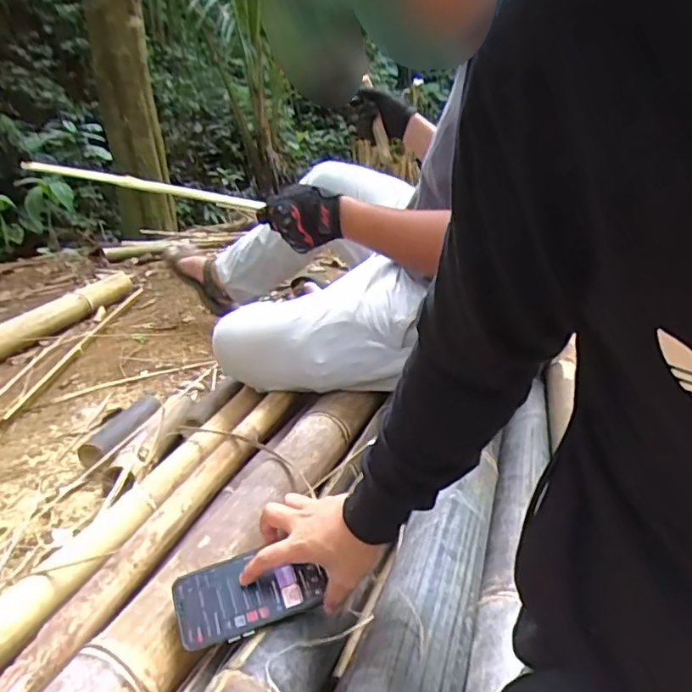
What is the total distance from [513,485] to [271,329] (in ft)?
1.58

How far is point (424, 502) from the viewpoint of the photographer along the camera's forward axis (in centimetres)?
48.3

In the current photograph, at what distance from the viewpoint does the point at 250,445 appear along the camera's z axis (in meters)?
0.90

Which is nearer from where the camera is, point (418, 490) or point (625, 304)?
point (625, 304)

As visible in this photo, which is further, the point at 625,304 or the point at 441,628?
the point at 441,628

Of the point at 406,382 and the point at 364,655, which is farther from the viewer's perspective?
the point at 364,655

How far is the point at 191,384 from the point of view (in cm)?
131.9

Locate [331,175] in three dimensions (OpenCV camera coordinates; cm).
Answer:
(-3.6, -41.6, 140.6)

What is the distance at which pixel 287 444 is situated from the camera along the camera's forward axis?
2.839 feet

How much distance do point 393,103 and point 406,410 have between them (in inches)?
40.56

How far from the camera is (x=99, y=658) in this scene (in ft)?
1.70

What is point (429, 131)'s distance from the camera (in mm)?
1373

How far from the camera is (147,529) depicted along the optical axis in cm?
71.7

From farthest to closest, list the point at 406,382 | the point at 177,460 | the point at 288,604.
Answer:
the point at 177,460
the point at 288,604
the point at 406,382

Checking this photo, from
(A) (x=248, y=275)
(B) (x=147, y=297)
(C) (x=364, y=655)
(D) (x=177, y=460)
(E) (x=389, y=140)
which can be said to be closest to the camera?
(C) (x=364, y=655)

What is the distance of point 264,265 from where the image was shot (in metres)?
1.51

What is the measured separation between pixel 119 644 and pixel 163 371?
950 mm

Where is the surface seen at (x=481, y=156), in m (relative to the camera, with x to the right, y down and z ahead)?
(0.054, -0.075, 0.228)

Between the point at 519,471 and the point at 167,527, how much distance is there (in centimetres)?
47.6

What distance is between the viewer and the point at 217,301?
1.69 m

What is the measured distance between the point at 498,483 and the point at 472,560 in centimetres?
19.6

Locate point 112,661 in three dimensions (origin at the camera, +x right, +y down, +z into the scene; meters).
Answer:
(-0.211, 0.284, 0.518)

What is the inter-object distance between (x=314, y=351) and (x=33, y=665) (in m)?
0.58
